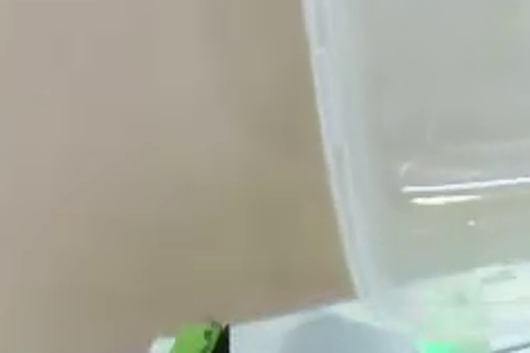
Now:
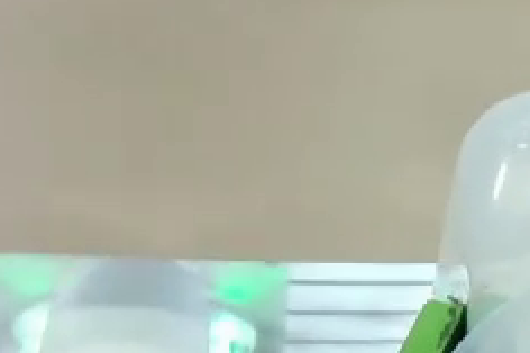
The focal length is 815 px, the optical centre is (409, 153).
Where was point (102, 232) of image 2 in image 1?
[293, 278]
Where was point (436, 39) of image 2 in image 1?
out of view
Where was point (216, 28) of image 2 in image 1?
[368, 21]
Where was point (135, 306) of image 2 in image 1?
out of view
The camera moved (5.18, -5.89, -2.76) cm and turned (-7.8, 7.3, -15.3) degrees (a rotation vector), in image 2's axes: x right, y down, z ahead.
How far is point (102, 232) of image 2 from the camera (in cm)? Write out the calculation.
In image 1: (293, 278)
Lens distortion: too large to triangulate
Depth by eye ≈ 42.5 cm
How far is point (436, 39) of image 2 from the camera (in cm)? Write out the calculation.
In image 1: out of view, so can't triangulate
Depth by eye ≈ 40.8 cm
